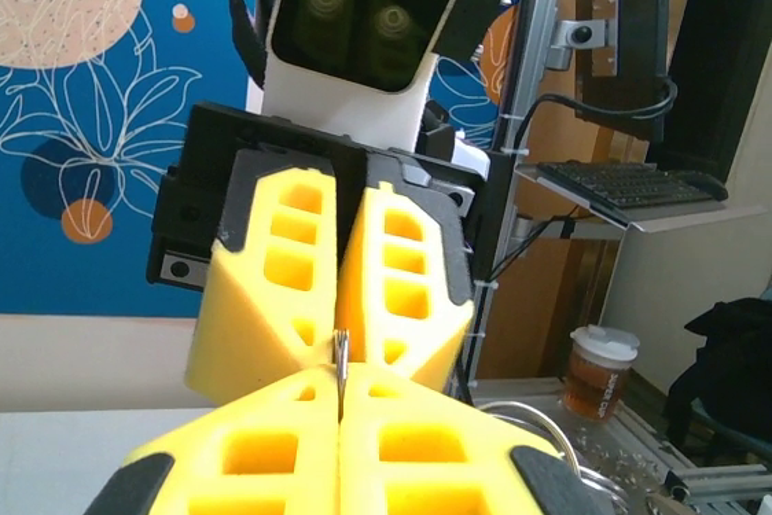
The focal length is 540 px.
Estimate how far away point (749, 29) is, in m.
2.091
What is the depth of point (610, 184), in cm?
72.5
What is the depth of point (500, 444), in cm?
6.5
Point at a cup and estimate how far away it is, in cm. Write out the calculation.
Pixel: (605, 350)
Opposite edges: (583, 417), (608, 329)
Apparent span = √((608 - 583)² + (417 - 329)²) = 91 px
True span ≈ 14.8 cm
Depth = focal length × true span / apparent span = 540 × 14.8 / 91 = 87.8 cm
